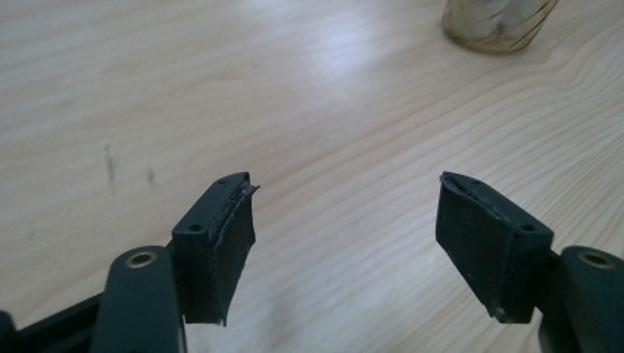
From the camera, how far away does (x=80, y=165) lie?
191mm

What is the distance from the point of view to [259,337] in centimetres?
13.7

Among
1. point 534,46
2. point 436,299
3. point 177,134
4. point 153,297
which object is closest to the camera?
point 153,297

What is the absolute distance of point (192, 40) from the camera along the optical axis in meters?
0.261

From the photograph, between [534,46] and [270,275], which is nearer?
[270,275]

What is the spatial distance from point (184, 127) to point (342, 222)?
0.120 meters

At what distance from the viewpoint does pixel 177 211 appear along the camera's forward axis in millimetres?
172

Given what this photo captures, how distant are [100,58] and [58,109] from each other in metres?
0.058

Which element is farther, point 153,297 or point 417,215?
point 417,215

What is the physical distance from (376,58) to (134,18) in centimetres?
21.6

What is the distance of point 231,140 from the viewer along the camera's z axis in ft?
0.656

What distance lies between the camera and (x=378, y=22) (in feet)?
0.890

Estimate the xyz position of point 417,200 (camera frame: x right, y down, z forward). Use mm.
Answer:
(58, 14, 173)

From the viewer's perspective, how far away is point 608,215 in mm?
166

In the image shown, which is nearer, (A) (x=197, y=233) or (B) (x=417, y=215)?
(A) (x=197, y=233)

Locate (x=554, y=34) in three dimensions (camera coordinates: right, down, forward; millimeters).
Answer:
(198, -115, 257)

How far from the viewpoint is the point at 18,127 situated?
0.209 metres

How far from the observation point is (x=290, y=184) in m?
0.181

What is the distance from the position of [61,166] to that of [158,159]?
5.8cm

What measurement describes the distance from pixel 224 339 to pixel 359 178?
0.345 ft

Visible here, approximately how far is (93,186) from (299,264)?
0.128 meters

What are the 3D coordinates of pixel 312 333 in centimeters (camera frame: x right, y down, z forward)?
(0.1, 6.8, 13.7)

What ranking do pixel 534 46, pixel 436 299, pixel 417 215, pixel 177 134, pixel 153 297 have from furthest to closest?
1. pixel 534 46
2. pixel 177 134
3. pixel 417 215
4. pixel 436 299
5. pixel 153 297
